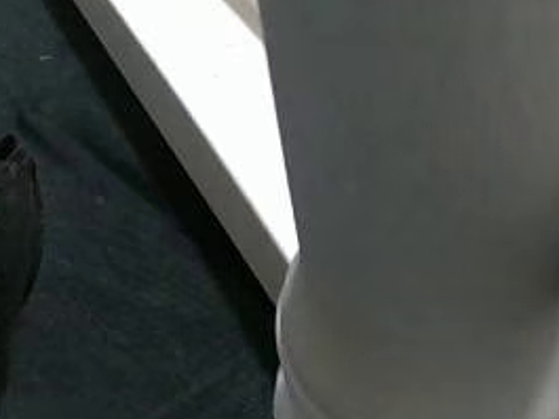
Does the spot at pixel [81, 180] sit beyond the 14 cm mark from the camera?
yes
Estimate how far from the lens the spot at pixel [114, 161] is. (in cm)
Depth: 23.8 cm.
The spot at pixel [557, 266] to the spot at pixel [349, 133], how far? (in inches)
Around 1.2 in.
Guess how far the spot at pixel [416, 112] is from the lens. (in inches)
Around 2.9 in.
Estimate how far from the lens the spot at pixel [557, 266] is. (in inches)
Its depth is about 3.8 in.
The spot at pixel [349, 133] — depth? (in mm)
Estimated at 79 mm.
